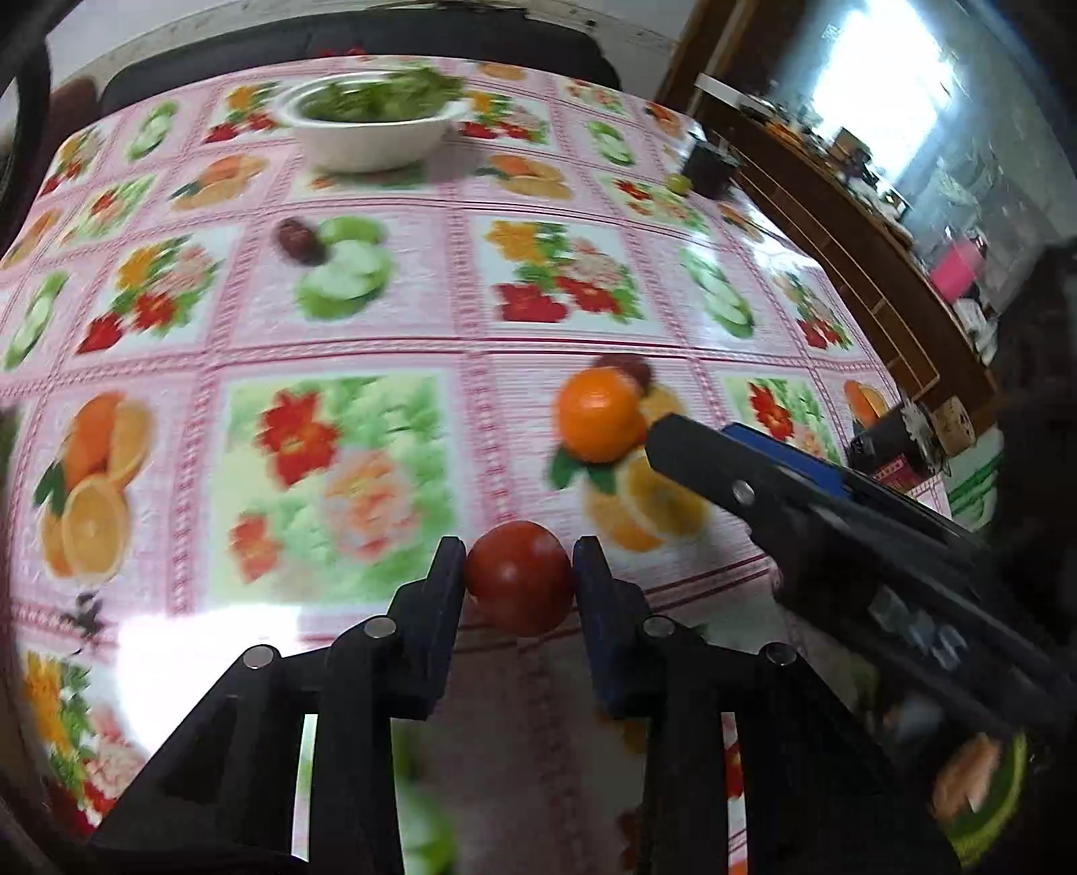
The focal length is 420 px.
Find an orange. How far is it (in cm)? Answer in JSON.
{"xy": [600, 421], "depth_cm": 14.5}
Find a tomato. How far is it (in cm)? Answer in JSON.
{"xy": [517, 569], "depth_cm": 10.8}
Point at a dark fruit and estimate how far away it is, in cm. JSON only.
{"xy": [297, 238], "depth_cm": 17.3}
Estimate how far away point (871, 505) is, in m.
0.109
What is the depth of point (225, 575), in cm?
11.1
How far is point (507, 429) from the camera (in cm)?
16.6
